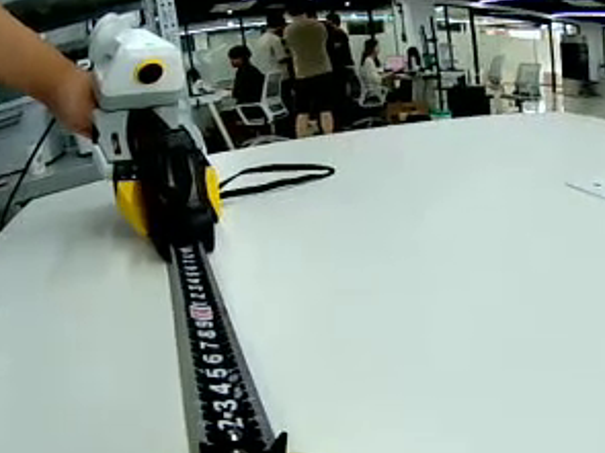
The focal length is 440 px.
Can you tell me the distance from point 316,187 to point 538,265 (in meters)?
0.242

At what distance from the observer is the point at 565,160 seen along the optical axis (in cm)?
45.9

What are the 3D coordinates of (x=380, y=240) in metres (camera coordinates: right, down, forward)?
(0.053, 0.009, 0.289)

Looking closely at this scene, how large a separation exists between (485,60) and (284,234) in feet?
20.538

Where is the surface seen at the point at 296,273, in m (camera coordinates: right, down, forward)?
(-0.003, 0.028, 0.255)

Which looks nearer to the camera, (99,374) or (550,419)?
(550,419)

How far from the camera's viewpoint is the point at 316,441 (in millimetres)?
132

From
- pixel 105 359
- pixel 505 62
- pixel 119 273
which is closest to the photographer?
pixel 105 359

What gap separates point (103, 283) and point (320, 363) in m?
0.167

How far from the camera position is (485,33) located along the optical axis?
17.739 feet

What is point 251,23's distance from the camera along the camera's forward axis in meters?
5.704

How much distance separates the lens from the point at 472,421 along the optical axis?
5.21 inches

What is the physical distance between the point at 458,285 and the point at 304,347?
0.092 m

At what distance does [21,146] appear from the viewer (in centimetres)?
114.5

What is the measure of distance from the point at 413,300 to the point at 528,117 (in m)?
0.785

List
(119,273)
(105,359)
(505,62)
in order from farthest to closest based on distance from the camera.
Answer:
1. (505,62)
2. (119,273)
3. (105,359)

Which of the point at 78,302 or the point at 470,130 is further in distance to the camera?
the point at 470,130

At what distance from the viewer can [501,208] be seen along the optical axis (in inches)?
12.86

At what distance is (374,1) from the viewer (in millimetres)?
5773

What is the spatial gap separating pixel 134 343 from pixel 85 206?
0.351 meters

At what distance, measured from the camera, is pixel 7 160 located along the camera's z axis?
1.146 metres

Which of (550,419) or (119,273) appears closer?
(550,419)

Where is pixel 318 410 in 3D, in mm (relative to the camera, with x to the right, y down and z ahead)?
(7, 66, 147)
